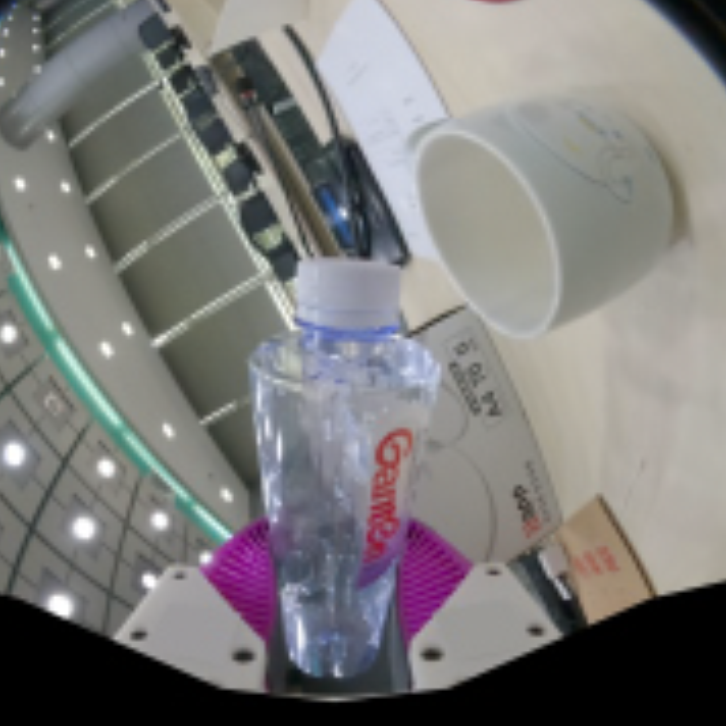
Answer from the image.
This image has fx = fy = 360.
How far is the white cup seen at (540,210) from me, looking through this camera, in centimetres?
7.7 cm
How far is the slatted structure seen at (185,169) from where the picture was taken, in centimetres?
420.0 cm
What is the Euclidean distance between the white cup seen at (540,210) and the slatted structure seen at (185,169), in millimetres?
5650 mm
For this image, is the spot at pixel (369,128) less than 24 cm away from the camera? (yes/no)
no
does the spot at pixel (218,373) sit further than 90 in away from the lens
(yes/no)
yes
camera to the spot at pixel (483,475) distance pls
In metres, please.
0.372 m
